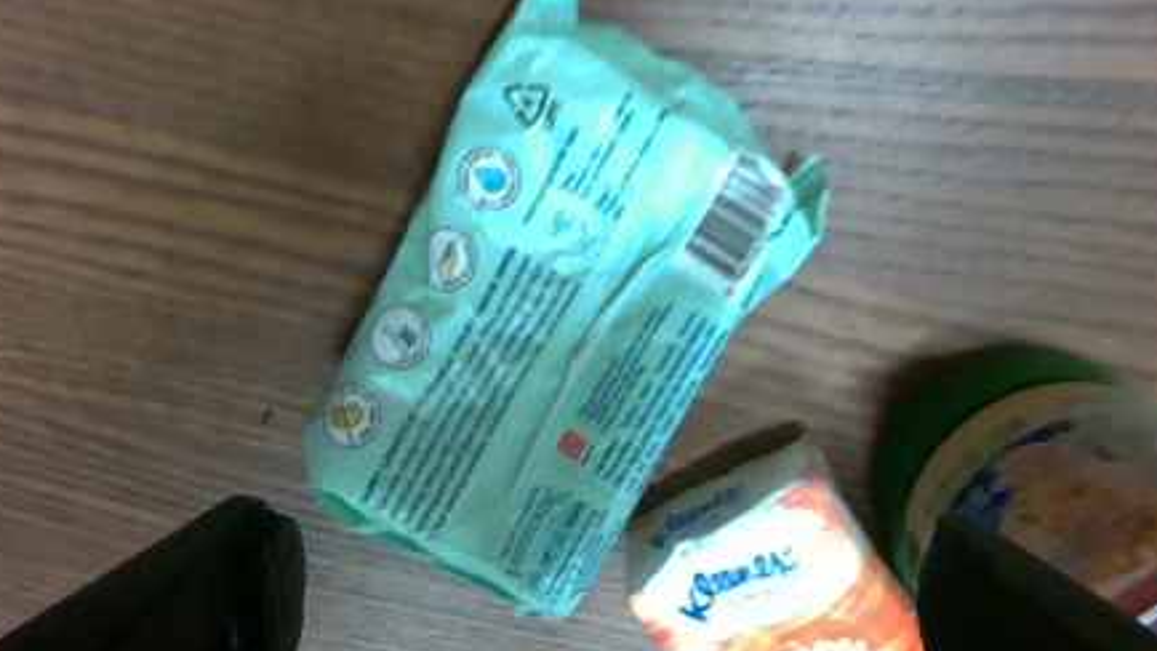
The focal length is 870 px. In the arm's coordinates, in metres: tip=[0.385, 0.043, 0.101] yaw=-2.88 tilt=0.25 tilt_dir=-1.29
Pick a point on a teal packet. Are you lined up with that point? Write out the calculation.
Teal packet: pixel (614, 225)
Going straight down, the gripper lands at: (600, 324)
Error right in the image: about 0.002 m
Error up in the image: about 0.020 m
Image right, in the arm's axes = (cos(yaw), sin(yaw)) = (cos(-2.88), sin(-2.88)) = (-0.966, -0.259)
Image up, in the arm's axes = (-sin(yaw), cos(yaw)) = (0.259, -0.966)
Move = error right * image right + error up * image up = 0.002 * (-0.966, -0.259) + 0.020 * (0.259, -0.966) = (0.003, -0.020) m
New position = tip + move = (0.385, 0.043) + (0.003, -0.020) = (0.388, 0.023) m
Distance to move = sqrt(0.003^2 + (-0.020)^2) = 0.02022 m
Lined up (within 0.02 m)? 0.02022 >= 0.02, so no
